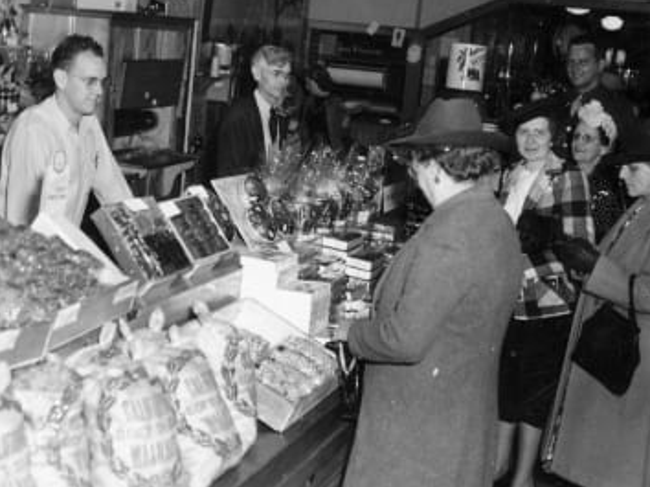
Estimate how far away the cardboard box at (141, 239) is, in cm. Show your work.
Opposite edges: (118, 202), (161, 278)
True size ≈ 24.8 cm
Apparent size = √((161 - 118)² + (278 - 202)²) = 87 px
Focal length ≈ 920 px
Distance = focal length × true size / apparent size = 920 × 24.8 / 87 = 262.3 cm
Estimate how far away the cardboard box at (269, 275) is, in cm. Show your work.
Opposite edges: (241, 275), (298, 275)
True size ≈ 19.8 cm
Apparent size = 298 - 241 = 57 px
Distance = focal length × true size / apparent size = 920 × 19.8 / 57 = 319.6 cm
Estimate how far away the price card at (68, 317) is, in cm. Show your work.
Opposite edges: (53, 328), (80, 303)
True size ≈ 8.7 cm
Apparent size = √((80 - 53)² + (328 - 303)²) = 37 px
Distance = focal length × true size / apparent size = 920 × 8.7 / 37 = 216.3 cm
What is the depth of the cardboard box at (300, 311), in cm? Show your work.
Opposite edges: (270, 305), (331, 305)
True size ≈ 21.2 cm
Apparent size = 331 - 270 = 61 px
Distance = focal length × true size / apparent size = 920 × 21.2 / 61 = 319.7 cm
